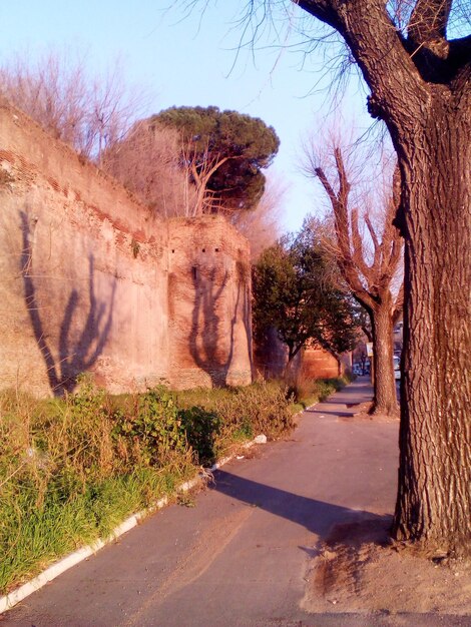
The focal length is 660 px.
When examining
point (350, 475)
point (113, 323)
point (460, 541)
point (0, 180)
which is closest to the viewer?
point (460, 541)

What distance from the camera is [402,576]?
499 cm

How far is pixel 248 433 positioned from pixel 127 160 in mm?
20856

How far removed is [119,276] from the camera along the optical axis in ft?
72.3

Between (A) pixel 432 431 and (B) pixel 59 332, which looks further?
(B) pixel 59 332

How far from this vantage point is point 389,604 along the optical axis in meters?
4.64

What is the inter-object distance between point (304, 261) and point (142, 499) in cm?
2545

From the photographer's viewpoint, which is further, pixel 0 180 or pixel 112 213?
pixel 112 213

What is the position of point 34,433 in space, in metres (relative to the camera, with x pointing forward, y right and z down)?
(7.96, -2.42, 1.44)

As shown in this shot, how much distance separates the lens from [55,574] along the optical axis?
5664 mm

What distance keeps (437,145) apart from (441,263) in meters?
1.02

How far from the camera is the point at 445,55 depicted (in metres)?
6.07

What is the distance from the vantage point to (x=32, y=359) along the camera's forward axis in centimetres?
1582

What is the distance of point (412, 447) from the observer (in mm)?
5457

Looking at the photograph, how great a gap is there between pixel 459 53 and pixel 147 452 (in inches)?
233

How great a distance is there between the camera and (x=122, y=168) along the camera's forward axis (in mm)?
30969

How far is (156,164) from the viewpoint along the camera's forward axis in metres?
33.1

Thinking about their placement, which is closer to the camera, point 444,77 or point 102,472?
point 444,77

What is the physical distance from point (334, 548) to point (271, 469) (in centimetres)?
459

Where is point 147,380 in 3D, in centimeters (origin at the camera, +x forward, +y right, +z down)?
(2411, -319, 243)

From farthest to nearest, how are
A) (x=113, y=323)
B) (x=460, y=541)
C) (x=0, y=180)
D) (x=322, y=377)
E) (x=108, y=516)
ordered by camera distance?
(x=322, y=377) > (x=113, y=323) > (x=0, y=180) > (x=108, y=516) > (x=460, y=541)

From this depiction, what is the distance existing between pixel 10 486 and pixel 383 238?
48.5ft

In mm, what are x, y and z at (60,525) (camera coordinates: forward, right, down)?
(6148, -1625, 1969)
